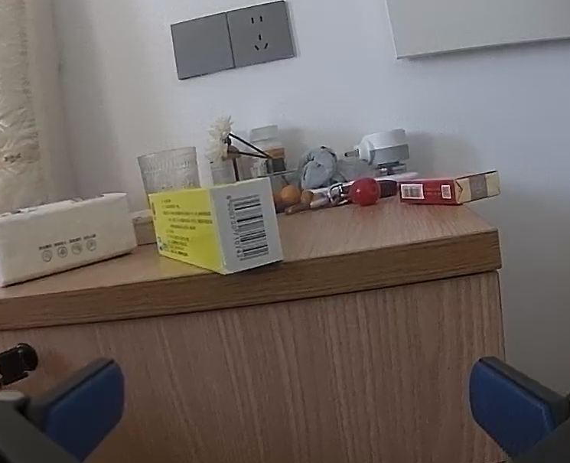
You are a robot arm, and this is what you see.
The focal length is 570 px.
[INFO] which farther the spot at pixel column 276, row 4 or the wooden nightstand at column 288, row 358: the spot at pixel column 276, row 4
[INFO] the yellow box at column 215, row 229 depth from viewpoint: 0.335 m
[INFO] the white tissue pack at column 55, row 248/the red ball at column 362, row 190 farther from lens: the red ball
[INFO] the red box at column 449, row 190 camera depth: 0.465 m
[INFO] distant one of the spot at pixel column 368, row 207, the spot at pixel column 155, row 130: the spot at pixel column 155, row 130
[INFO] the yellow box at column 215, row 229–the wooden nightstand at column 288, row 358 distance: 0.102 m
